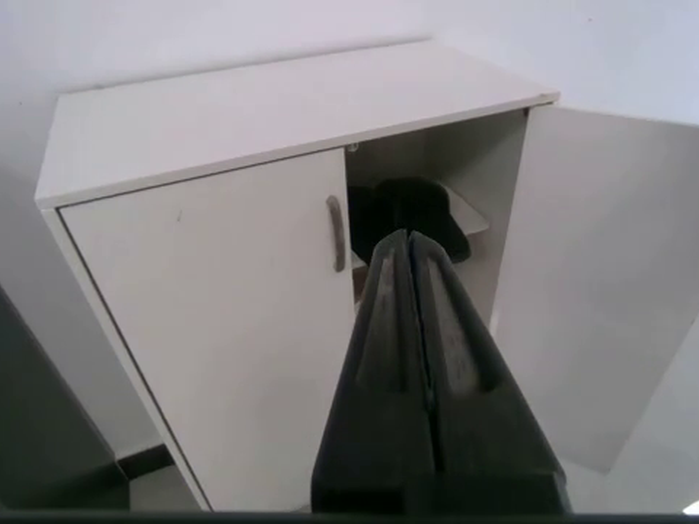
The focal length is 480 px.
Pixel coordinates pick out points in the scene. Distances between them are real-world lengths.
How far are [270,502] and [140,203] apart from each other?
2.275 feet

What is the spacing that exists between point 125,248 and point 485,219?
0.566m

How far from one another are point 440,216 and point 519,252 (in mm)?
145

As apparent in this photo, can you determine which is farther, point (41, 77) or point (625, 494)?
point (625, 494)

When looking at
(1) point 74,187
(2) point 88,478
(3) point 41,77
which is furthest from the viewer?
(2) point 88,478

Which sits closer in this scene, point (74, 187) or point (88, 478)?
point (74, 187)

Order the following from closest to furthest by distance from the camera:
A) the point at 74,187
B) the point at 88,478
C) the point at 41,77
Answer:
the point at 74,187
the point at 41,77
the point at 88,478

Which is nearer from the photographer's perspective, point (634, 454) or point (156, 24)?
point (156, 24)

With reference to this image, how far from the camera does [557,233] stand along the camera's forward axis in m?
0.722

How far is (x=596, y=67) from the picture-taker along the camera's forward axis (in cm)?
104.4

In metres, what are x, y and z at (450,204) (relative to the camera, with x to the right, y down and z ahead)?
(0.183, -0.104, 0.849)

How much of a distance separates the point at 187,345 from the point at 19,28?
47.0 cm

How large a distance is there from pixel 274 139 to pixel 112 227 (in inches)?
7.81

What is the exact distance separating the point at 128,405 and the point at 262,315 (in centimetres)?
62.5

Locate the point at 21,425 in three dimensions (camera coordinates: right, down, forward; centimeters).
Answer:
(-50.9, 25.5, 75.6)

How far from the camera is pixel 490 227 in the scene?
0.814 metres

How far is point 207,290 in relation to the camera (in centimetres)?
60.2

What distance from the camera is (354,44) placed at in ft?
2.675

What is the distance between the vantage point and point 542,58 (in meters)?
0.976

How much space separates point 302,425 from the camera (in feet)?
2.773

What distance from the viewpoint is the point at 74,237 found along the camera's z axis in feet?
1.639

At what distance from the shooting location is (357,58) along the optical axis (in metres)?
0.785

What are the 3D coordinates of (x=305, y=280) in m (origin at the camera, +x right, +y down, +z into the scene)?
(-0.059, 0.025, 0.653)
